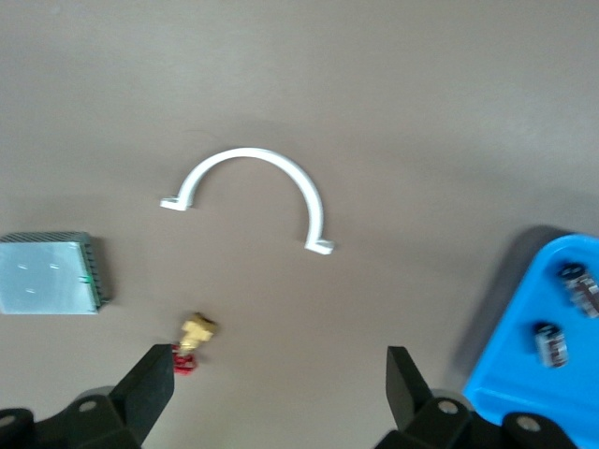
Report the depth value at the red handle.
A. 82.0 centimetres
B. 48.3 centimetres
B. 48.3 centimetres
Please find the distance between the grey ribbed block and the gripper's fingertips.
A. 70.1 centimetres
B. 23.4 centimetres
C. 40.5 centimetres
D. 121.2 centimetres
C. 40.5 centimetres
Is the tool tip left of the red handle?
A. No
B. Yes
A. No
